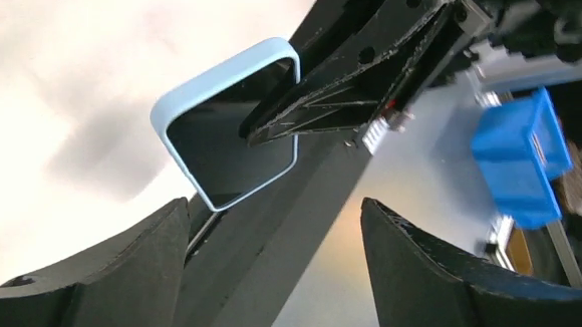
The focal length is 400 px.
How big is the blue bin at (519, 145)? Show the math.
Actual span: about 25.5 cm
Opposite edges: (503, 105), (548, 223)
Apparent span = sqrt((548 - 503)^2 + (223 - 105)^2) = 126 px
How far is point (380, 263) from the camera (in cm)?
12.0
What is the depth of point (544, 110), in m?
0.778
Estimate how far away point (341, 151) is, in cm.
52.3
